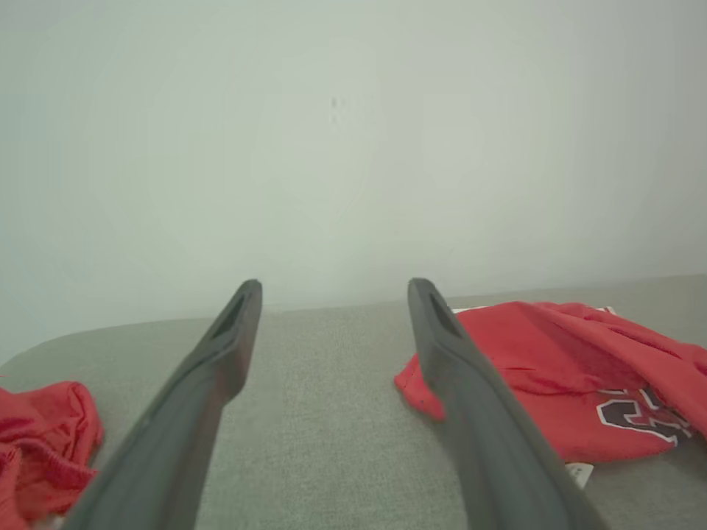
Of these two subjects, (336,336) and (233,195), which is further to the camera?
(233,195)

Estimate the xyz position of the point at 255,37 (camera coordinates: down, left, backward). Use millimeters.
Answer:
(-294, 127, -459)

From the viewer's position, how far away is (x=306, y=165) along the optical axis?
524 millimetres

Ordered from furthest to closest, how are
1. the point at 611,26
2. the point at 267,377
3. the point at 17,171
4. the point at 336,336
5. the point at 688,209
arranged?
the point at 688,209
the point at 611,26
the point at 17,171
the point at 336,336
the point at 267,377

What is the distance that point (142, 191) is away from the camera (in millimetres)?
491

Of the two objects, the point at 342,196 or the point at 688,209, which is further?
the point at 688,209

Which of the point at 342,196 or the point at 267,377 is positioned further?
the point at 342,196

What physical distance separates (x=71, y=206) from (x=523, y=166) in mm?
687

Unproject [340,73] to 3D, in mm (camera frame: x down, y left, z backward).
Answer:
(-260, 18, -493)

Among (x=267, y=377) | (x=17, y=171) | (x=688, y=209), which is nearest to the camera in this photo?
(x=267, y=377)

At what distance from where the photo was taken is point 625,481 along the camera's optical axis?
0.750 feet

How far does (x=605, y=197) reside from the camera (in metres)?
0.636

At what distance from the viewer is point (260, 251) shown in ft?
1.811

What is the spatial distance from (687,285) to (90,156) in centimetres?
85.7

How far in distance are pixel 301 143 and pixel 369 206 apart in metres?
0.138

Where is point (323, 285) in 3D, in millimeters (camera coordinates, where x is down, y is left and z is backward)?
(35, 50, -593)

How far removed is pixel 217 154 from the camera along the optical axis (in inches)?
19.49

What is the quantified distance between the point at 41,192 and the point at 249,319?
1.856 ft

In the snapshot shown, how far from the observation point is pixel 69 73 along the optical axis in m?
0.428

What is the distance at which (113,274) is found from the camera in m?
0.520

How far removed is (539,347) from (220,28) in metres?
0.515

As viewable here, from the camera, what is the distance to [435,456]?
24.1cm

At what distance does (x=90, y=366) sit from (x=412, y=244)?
46.8cm
